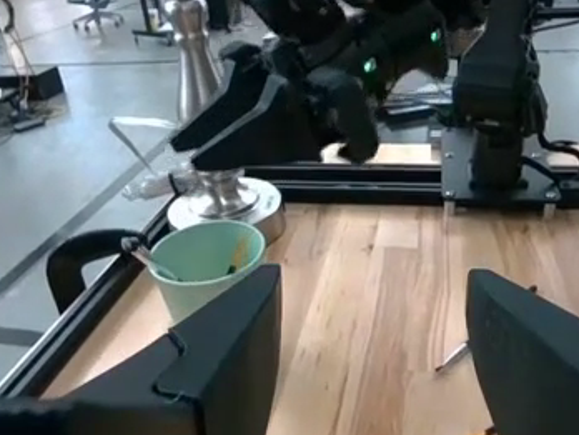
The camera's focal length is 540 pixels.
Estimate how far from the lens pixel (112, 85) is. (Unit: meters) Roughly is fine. 4.59
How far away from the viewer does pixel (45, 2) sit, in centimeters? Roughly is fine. 560
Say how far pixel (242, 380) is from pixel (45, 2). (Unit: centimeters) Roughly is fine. 644
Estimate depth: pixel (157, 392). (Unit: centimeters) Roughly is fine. 6
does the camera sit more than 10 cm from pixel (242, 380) no
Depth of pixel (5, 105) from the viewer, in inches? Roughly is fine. 154
